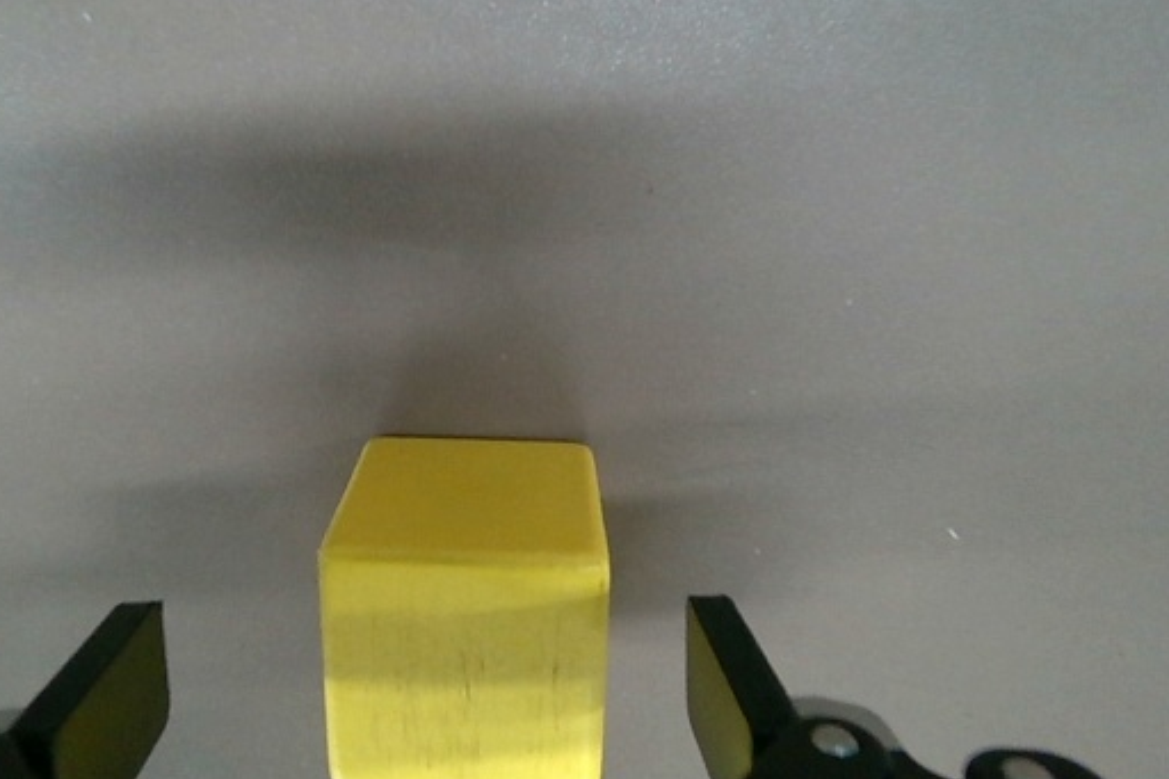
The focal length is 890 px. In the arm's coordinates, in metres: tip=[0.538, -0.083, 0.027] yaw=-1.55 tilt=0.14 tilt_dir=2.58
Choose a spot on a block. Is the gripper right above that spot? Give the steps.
Block: pixel (469, 645)
Spot straight below the gripper: (426, 615)
Offset right in the picture ≈ 0.009 m
Offset up in the picture ≈ 0.003 m
Picture right, in the arm's axes = (cos(yaw), sin(yaw)) = (cos(-1.55), sin(-1.55)) = (0.021, -1.000)
Picture up, in the arm's axes = (-sin(yaw), cos(yaw)) = (1.000, 0.021)
Move = offset right × picture right + offset up × picture up = 0.009 × (0.021, -1.000) + 0.003 × (1.000, 0.021) = (0.003, -0.009) m
New position = tip + move = (0.538, -0.083) + (0.003, -0.009) = (0.541, -0.092) m
Distance to move = √(0.003² + (-0.009)²) = 0.009 m
Lined up (within 0.02 m)? 0.009 < 0.02, so yes
